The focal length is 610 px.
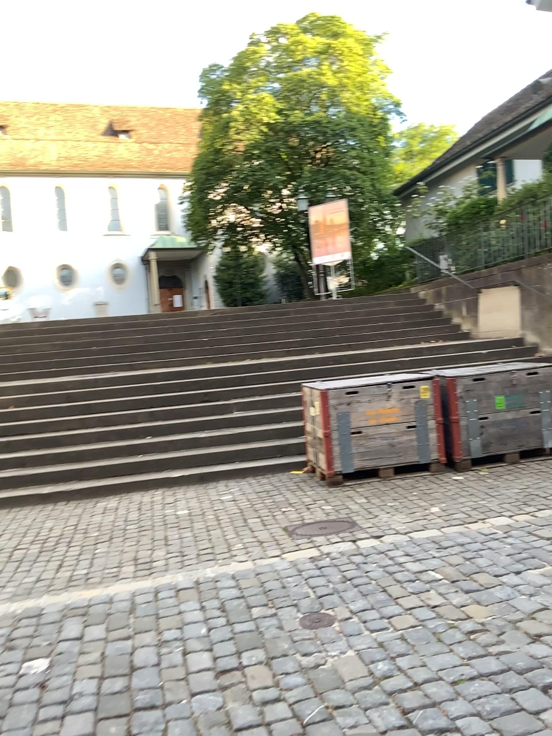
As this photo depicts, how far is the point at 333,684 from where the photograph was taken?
2506 millimetres

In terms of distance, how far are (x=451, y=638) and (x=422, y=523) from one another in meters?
1.76

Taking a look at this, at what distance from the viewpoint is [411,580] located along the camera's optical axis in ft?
11.4

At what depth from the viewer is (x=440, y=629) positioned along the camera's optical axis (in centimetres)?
287

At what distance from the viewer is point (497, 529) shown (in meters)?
4.21

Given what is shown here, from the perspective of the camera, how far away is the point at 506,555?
147 inches

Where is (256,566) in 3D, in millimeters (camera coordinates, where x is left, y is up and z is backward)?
(123, -1345, -3982)

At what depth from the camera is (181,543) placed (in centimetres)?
458

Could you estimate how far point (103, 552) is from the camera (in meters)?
4.54

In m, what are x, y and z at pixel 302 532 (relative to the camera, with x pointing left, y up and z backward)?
(-0.20, -1.29, -4.59)

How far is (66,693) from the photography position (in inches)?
103

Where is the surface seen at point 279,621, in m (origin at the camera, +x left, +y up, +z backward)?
(-0.02, -1.34, -3.14)

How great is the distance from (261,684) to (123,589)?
1532 mm

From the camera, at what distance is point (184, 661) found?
2811 mm
